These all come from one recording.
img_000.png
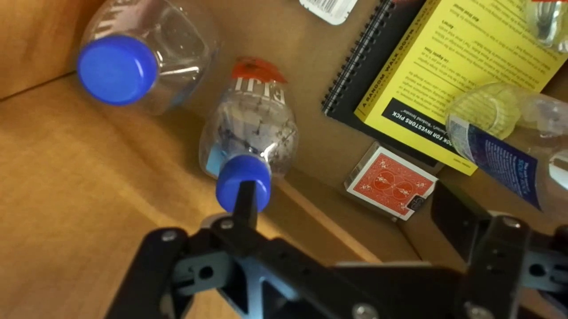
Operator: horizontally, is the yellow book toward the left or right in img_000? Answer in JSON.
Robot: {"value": "right"}
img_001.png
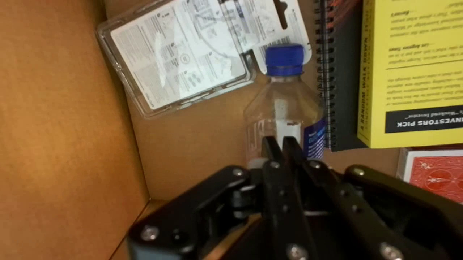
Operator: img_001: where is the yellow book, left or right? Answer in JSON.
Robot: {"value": "right"}
